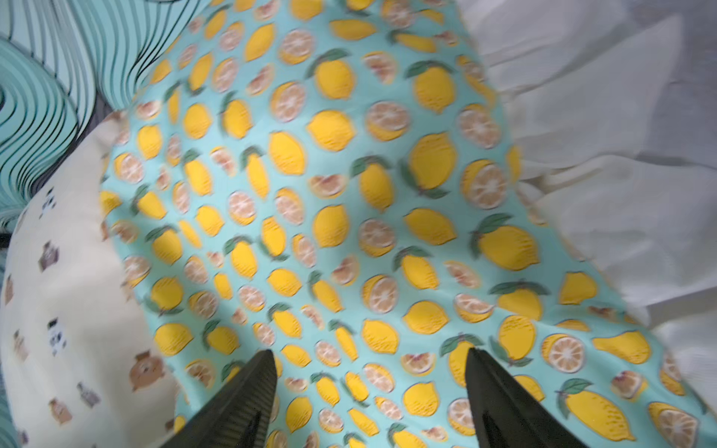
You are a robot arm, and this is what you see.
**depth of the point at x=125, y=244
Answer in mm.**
179 mm.

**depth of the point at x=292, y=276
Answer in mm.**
158 mm.

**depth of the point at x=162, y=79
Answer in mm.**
171 mm.

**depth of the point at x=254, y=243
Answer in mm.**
160 mm.

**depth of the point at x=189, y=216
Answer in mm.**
171 mm.

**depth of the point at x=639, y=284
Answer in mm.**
118 mm.

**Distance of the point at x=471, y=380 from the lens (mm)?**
95 mm.

